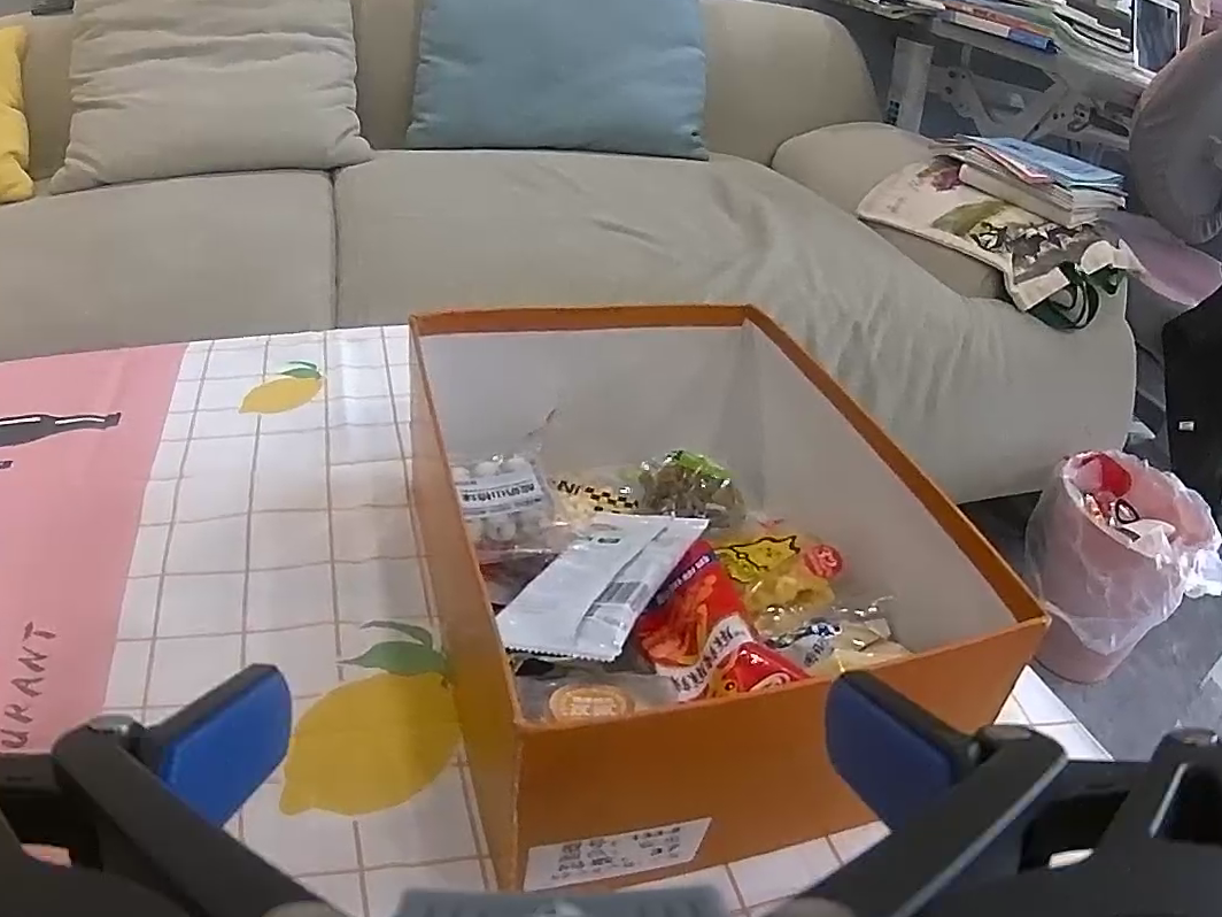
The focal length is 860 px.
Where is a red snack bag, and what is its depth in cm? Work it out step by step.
Pixel: (698, 639)
Edge pixels: (665, 676), (744, 616)
Size in the image = √((744 − 665)² + (676 − 616)²) = 99 px
Physical size ≈ 4.4 cm
Depth = focal length × physical size / size in the image = 860 × 4.4 / 99 = 38.2 cm
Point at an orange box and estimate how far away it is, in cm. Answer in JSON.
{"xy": [698, 784], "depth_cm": 28.2}
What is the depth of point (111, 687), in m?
0.379
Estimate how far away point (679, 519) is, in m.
0.458
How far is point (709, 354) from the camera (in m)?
0.539
